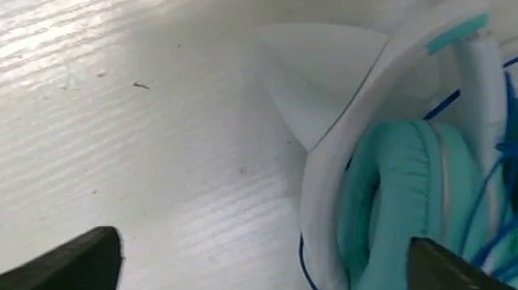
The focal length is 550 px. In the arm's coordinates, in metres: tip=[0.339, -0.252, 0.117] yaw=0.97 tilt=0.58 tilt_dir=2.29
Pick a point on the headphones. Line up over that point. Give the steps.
Headphones: pixel (395, 212)
Where the gripper would land: (236, 149)
Offset right in the picture: about 0.050 m
Offset up in the picture: about -0.007 m
Picture right, in the arm's axes = (cos(yaw), sin(yaw)) = (cos(0.97), sin(0.97)) = (0.565, 0.825)
Picture up, in the arm's axes = (-sin(yaw), cos(yaw)) = (-0.825, 0.565)
Move = offset right * picture right + offset up * picture up = 0.050 * (0.565, 0.825) + (-0.007) * (-0.825, 0.565) = (0.034, 0.037) m
New position = tip + move = (0.339, -0.252) + (0.034, 0.037) = (0.373, -0.215) m
Length of the move = sqrt(0.034^2 + 0.037^2) = 0.050 m
Lined up to begin with (within 0.02 m)? 0.050 >= 0.02, so no
